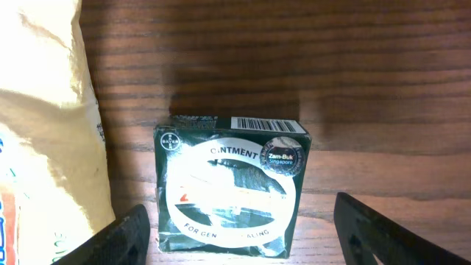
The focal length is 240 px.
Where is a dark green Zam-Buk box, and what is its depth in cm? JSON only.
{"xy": [231, 160], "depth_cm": 8.7}
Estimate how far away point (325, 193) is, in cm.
12.7
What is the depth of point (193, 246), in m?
0.097
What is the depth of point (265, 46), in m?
0.106
